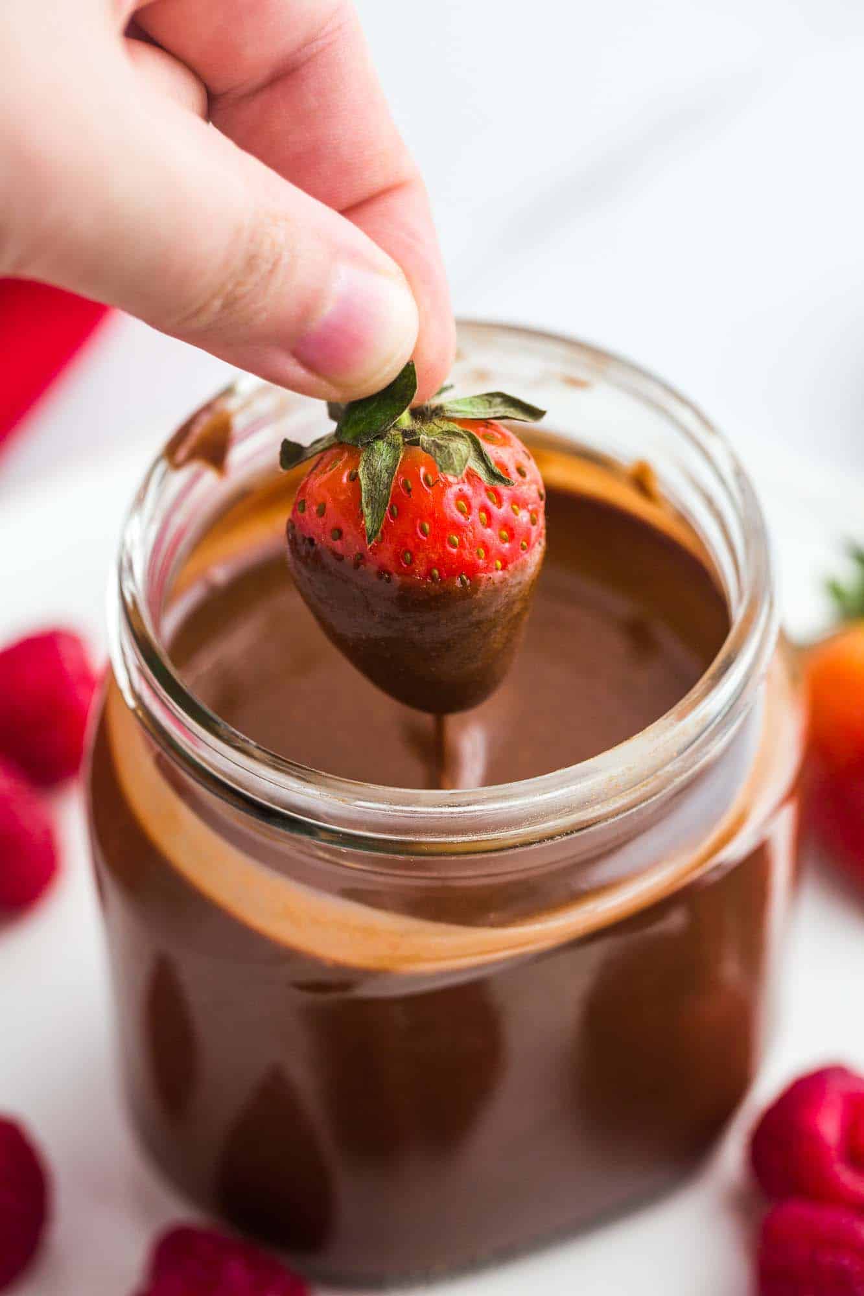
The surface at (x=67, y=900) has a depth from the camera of three hundred eighty millimetres.
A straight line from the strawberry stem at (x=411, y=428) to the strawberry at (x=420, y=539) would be fourteen millimetres long.
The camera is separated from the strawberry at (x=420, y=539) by two hundred seventy-one millimetres.
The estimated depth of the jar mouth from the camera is two hundred seventy-two millimetres.
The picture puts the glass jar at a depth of two hundred eighty-four millimetres.
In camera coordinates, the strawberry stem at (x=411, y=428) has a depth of two hundred seventy-seven millimetres.
